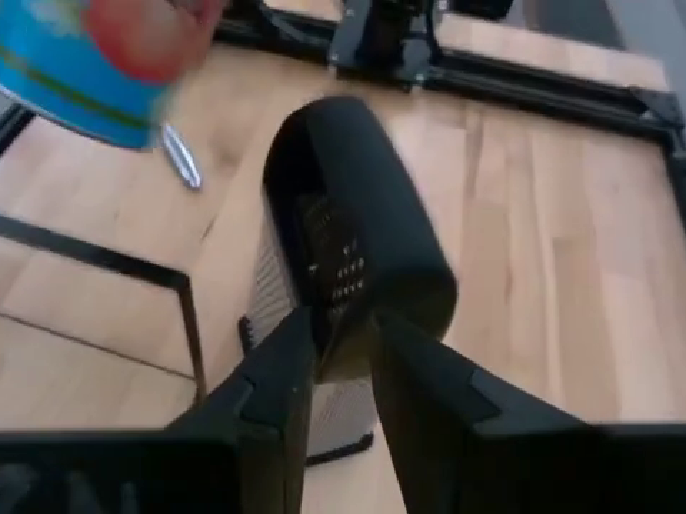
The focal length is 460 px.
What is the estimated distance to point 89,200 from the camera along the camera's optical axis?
1.397 feet

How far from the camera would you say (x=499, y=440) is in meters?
0.057

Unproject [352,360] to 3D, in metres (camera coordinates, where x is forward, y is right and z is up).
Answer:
(0.186, 0.003, -0.041)

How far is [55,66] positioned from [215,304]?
0.266 metres

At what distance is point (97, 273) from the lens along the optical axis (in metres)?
0.388

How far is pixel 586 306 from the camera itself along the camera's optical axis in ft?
1.491

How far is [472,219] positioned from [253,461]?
475mm

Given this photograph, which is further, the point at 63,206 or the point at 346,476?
the point at 63,206

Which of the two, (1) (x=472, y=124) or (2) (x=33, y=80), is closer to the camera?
(2) (x=33, y=80)

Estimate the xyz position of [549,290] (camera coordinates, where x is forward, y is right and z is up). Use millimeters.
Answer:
(458, 194, -32)

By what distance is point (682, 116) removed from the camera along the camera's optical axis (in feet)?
2.009

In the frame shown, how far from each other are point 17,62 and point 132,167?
0.327 m

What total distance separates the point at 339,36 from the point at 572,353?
1.475 ft

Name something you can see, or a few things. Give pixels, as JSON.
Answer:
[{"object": "mesh-sided grater", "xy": [336, 244]}]

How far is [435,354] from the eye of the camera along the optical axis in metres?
0.083

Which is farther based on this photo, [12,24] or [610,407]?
[610,407]

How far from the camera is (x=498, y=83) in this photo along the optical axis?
0.603 m

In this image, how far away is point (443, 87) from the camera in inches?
23.37
